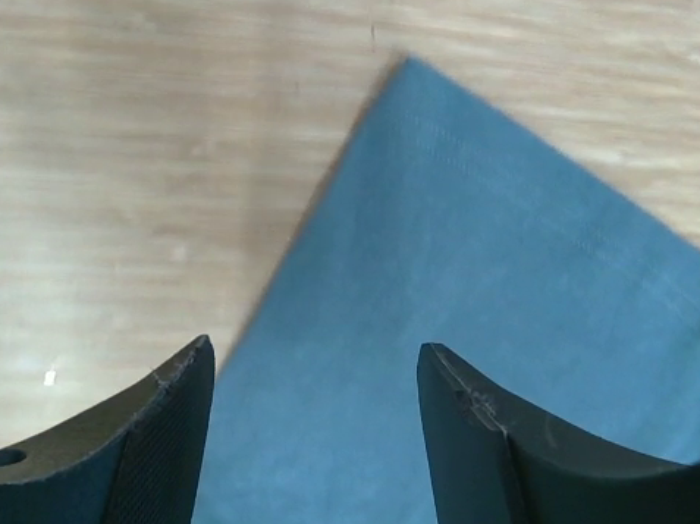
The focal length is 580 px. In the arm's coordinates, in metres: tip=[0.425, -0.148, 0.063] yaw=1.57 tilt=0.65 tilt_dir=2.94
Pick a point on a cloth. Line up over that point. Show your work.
Cloth: at (454, 232)
Spot straight below the gripper: (300, 301)
Error right in the image ≈ 0.053 m
Error up in the image ≈ 0.023 m
Image right, in the arm's axes = (cos(yaw), sin(yaw)) = (cos(1.57), sin(1.57)) = (0.001, 1.000)
Image up, in the arm's axes = (-sin(yaw), cos(yaw)) = (-1.000, 0.001)
Move = error right × image right + error up × image up = 0.053 × (0.001, 1.000) + 0.023 × (-1.000, 0.001) = (-0.023, 0.053) m
Goal = tip + move = (0.425, -0.148) + (-0.023, 0.053) = (0.402, -0.095) m
Distance to move = √((-0.023)² + 0.053²) = 0.058 m
Lined up to begin with (within 0.02 m)? 0.058 ≥ 0.02, so no
